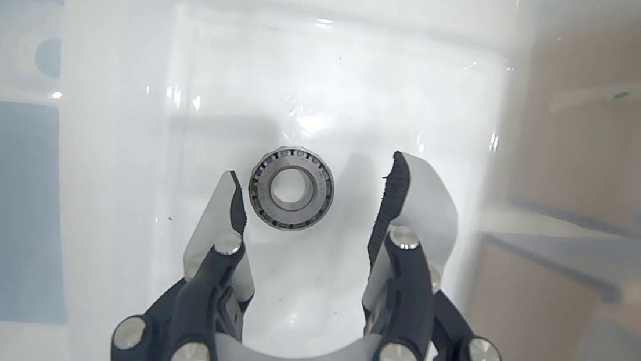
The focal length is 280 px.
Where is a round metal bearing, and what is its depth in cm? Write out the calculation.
Location: (307, 177)
Opposite edges: (253, 207), (329, 170)
Size in pixels = √((329 − 253)² + (207 − 170)²) = 85 px
True size ≈ 3.7 cm
Distance from the camera = focal length × true size / size in pixels = 280 × 3.7 / 85 = 12.2 cm
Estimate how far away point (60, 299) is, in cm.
13.6
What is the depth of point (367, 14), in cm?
13.0
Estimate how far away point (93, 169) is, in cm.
12.8
